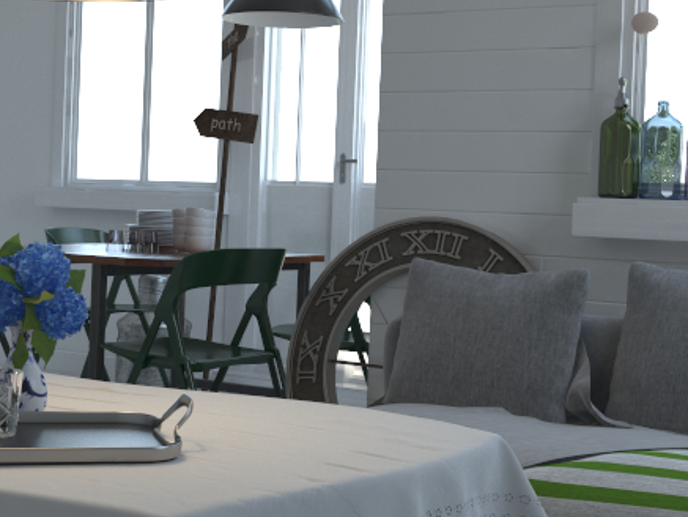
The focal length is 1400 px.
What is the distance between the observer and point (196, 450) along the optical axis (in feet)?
8.21

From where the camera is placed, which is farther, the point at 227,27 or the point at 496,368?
the point at 227,27

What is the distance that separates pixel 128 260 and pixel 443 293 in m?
1.50

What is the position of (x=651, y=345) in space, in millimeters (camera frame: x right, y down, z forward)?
(922, 262, 4260)

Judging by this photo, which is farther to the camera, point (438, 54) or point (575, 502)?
point (438, 54)

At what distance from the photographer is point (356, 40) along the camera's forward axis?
8104 millimetres

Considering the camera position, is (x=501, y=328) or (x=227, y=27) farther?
(x=227, y=27)

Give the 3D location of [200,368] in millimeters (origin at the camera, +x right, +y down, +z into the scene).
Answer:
(-538, 410, 5222)

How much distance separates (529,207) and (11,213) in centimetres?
537

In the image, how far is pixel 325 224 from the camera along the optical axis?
8302mm

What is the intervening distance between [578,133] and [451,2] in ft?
2.33

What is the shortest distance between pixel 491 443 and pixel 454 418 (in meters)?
1.32

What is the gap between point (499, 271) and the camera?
5016 millimetres

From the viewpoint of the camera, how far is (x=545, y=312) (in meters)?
4.39

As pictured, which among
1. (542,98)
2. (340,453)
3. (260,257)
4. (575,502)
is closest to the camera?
(340,453)

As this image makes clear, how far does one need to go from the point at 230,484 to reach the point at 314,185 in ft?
20.3

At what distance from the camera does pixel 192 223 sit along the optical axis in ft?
20.3

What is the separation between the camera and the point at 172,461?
2.39 meters

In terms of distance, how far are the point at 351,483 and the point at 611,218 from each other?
8.56 feet

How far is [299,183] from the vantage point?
27.6 feet

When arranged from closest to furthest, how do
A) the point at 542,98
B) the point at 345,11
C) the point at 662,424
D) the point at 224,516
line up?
the point at 224,516 < the point at 662,424 < the point at 542,98 < the point at 345,11

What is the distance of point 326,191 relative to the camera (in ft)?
27.2

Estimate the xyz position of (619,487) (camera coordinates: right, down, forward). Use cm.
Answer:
(68, 57, 351)
